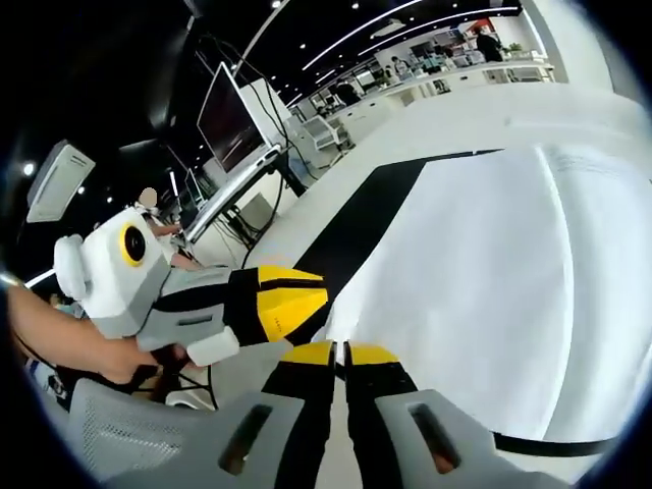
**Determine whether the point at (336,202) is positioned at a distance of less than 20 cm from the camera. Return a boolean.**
false

